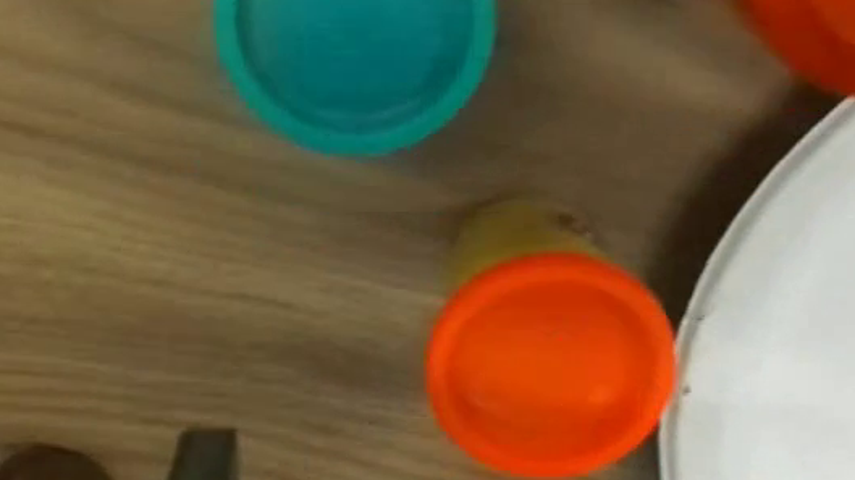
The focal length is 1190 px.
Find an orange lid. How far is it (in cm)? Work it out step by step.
Location: (548, 369)
Opposite edges: (427, 365), (673, 365)
Span in pixels = 673 - 427 = 246 px
Real span: about 4.7 cm
Distance from the camera = focal length * real span / span in pixels = 1190 * 4.7 / 246 = 22.7 cm
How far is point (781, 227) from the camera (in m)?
0.268
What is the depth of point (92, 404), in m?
0.315
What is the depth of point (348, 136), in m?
0.220
